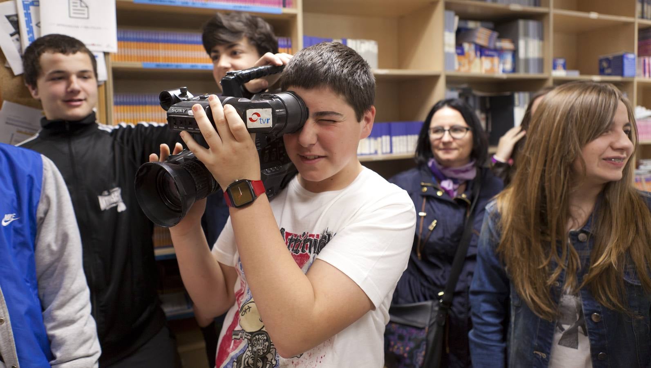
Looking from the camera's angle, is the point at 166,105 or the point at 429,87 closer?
the point at 166,105

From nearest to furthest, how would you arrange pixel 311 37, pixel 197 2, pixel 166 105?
1. pixel 166 105
2. pixel 197 2
3. pixel 311 37

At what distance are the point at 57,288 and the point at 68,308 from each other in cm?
6

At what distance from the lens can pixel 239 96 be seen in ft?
2.87

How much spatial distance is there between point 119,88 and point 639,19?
3949 mm

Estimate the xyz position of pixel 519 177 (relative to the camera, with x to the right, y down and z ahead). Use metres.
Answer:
(0.59, -0.02, 1.27)

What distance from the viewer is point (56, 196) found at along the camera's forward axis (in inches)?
46.2

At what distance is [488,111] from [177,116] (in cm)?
279

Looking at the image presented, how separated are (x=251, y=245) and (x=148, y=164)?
24 cm

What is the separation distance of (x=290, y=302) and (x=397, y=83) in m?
2.70

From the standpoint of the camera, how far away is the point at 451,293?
5.70 ft

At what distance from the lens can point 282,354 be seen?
0.73 meters

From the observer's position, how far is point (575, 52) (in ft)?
12.5

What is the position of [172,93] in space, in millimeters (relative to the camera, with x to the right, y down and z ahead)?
(-286, -169, 781)

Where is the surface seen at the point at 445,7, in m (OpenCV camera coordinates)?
(0.80, -1.17, 2.78)

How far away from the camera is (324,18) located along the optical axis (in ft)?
9.60

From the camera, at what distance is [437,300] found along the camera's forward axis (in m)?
1.76

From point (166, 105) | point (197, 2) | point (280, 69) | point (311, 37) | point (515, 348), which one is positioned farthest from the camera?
point (311, 37)

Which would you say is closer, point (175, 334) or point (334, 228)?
point (334, 228)

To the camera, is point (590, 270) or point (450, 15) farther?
point (450, 15)

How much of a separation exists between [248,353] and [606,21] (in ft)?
12.7

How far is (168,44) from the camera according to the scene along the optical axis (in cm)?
224

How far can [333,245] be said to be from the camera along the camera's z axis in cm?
77
